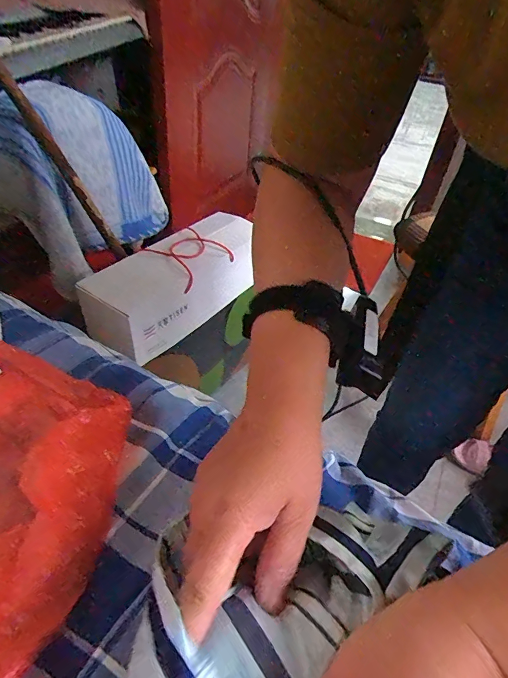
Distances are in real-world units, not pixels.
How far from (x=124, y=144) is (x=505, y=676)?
1172 millimetres

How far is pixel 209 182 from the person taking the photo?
152.1cm

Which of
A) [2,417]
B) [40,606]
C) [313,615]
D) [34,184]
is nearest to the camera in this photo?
[313,615]

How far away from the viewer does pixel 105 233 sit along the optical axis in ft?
3.54

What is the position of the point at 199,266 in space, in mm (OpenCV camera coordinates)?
(-115, -152, 840)

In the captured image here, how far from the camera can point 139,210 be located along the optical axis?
115.2cm

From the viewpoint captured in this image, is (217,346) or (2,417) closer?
(2,417)

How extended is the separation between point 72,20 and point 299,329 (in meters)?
1.07

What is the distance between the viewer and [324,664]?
19.7 cm

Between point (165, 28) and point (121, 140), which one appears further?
point (165, 28)

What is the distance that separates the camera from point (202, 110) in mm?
1378

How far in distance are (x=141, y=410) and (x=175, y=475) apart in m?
0.07

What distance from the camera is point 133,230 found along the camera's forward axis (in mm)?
1156

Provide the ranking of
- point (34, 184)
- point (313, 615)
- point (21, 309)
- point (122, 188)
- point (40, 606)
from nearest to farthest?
point (313, 615), point (40, 606), point (21, 309), point (34, 184), point (122, 188)

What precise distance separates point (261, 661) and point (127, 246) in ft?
3.68

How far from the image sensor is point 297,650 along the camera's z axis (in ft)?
0.67

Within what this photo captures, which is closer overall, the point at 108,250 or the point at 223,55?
the point at 108,250

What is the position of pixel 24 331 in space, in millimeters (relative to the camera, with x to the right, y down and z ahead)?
(-267, -9, 464)

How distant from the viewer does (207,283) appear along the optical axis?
2.828 feet

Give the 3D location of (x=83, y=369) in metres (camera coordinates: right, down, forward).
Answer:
(-0.185, 0.033, 0.436)

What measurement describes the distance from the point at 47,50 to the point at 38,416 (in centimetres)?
90.4

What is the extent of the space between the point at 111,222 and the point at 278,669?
3.542ft

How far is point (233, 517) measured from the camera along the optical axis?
0.21m
